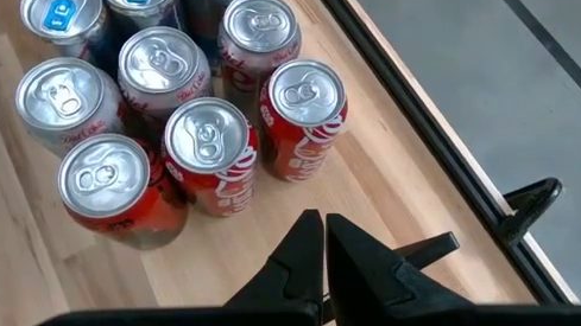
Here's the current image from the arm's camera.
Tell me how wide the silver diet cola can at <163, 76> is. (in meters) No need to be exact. 0.06 m
